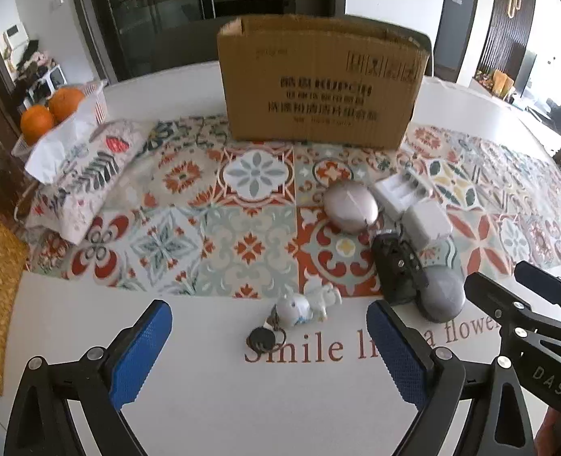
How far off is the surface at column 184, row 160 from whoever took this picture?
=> Its depth is about 30.7 centimeters.
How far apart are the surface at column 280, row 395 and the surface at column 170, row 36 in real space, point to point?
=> I get 82.9 centimeters.
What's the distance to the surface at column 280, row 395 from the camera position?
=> Its depth is about 16.4 centimeters.
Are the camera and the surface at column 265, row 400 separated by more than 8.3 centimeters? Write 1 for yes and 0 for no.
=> 1
